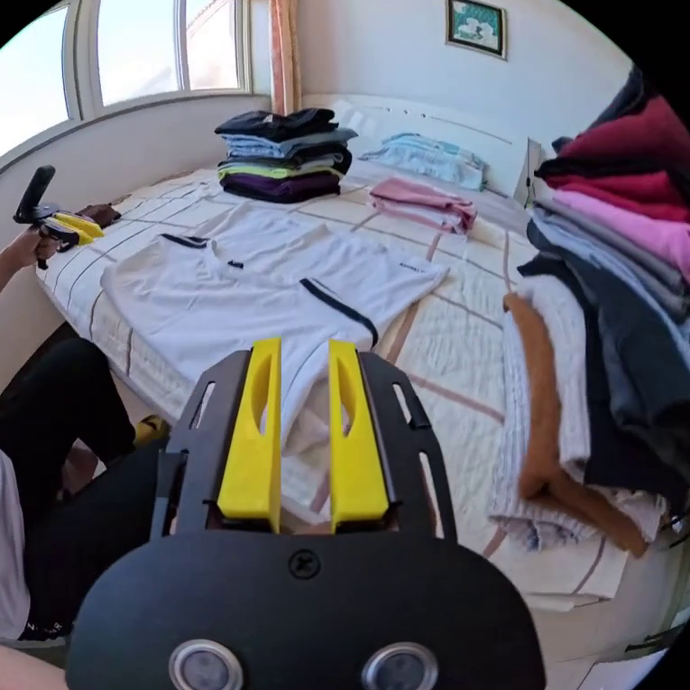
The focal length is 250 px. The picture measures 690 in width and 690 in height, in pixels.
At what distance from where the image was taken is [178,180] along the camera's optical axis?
1.034 metres

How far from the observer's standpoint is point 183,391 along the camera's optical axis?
0.297m

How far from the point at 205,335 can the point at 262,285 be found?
0.129 meters

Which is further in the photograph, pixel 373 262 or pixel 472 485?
pixel 373 262

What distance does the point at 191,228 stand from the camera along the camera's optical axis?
57.0 cm

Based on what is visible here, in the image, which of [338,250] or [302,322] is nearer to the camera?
[302,322]

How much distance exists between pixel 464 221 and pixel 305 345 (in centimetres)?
61.6

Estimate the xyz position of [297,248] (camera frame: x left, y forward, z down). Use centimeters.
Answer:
(9.3, 49.3, -19.8)

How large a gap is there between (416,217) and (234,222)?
0.506 meters

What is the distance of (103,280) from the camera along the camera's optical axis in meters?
0.371

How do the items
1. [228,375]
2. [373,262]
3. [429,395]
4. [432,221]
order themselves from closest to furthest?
[228,375]
[429,395]
[373,262]
[432,221]

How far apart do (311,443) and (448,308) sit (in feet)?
1.064

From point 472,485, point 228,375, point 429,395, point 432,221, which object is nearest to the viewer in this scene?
point 228,375

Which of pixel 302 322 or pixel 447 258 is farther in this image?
pixel 447 258

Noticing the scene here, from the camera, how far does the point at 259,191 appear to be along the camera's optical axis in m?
0.751

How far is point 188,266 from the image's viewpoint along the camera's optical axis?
1.396ft

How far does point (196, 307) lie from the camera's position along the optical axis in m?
0.356

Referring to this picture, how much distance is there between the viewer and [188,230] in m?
0.561

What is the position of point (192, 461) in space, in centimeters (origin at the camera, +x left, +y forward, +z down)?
(4.4, 6.0, 3.3)

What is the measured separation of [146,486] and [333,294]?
0.375 m

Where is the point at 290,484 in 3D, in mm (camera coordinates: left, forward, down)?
(59, 256, 159)

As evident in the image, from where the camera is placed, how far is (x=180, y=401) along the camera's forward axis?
0.982 ft

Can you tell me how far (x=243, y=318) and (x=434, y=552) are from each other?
1.172ft
